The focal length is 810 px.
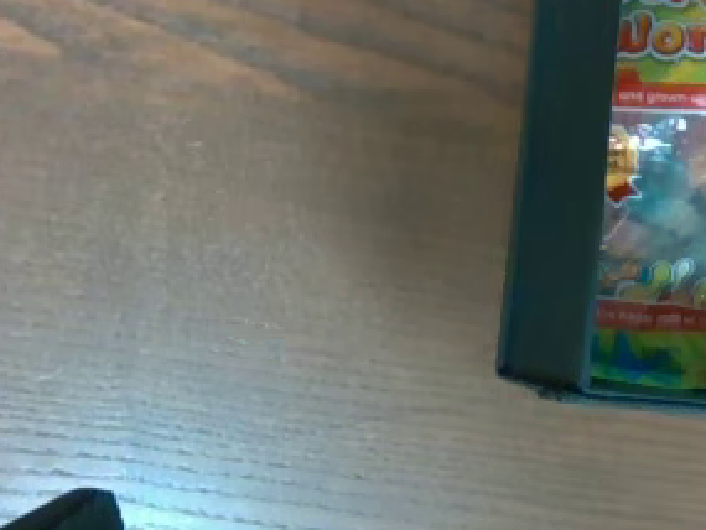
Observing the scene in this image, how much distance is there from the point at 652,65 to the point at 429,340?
0.116 metres

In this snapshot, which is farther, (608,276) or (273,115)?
(273,115)

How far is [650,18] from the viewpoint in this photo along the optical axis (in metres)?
0.252

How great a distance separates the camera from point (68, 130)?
0.874 feet

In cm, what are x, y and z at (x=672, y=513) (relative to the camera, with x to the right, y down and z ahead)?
(10.9, 8.5, 26.1)

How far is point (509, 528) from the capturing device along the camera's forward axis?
260mm

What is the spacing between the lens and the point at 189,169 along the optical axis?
0.874ft

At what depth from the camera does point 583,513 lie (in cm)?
26.1

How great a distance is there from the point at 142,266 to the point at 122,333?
0.070ft

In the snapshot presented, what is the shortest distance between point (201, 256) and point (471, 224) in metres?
0.087

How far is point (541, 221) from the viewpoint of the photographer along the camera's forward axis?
23.3cm

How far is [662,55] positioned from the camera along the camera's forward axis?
24.9cm

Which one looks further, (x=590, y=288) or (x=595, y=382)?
(x=595, y=382)

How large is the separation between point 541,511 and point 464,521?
0.085ft

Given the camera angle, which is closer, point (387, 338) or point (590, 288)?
point (590, 288)

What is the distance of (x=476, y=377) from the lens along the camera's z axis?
0.263 meters

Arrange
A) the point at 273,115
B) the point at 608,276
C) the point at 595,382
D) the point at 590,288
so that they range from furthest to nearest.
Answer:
the point at 273,115 → the point at 608,276 → the point at 595,382 → the point at 590,288

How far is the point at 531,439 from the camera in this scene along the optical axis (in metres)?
0.262

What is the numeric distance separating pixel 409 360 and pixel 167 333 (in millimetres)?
76

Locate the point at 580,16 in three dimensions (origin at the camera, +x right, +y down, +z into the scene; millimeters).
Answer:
(65, -71, 219)

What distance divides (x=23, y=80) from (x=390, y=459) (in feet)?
0.540

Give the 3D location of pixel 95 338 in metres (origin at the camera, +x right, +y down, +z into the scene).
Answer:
(-0.077, 0.022, 0.263)

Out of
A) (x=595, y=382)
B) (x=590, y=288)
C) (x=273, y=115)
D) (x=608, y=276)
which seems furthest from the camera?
(x=273, y=115)
